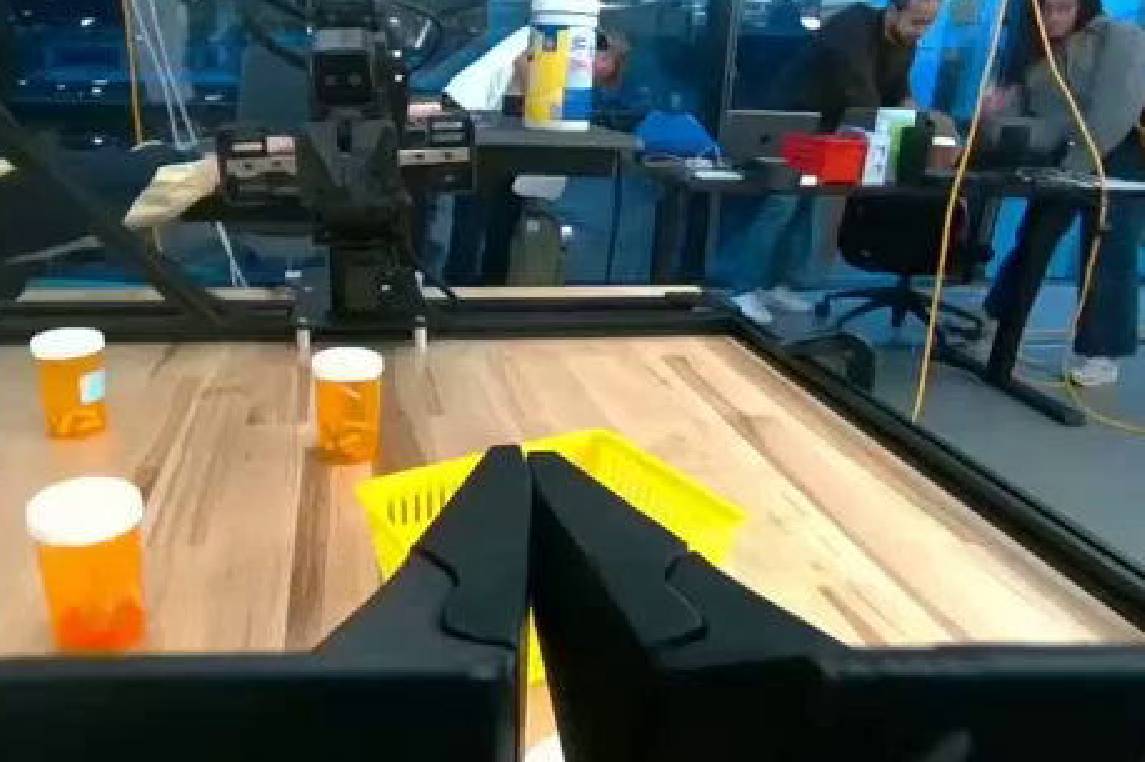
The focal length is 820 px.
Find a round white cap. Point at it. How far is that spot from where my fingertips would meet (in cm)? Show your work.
Where the fingertips would meet: pixel (539, 479), depth ≈ 10.9 cm
Round white cap: pixel (348, 363), depth ≈ 52.2 cm
Ahead = object depth − fingertip depth = 52.2 − 10.9 = 41.3 cm
Right of the fingertips ≈ -8.2 cm
Down from the fingertips ≈ -0.4 cm
Straight-line distance = √(ahead² + right² + down²) = √(41.3² + (-8.2)² + (-0.4)²) = 42.1 cm
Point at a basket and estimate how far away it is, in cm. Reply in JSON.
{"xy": [403, 498], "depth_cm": 39.1}
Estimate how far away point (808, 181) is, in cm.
235.1
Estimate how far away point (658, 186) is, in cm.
277.2
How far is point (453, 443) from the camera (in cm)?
56.1
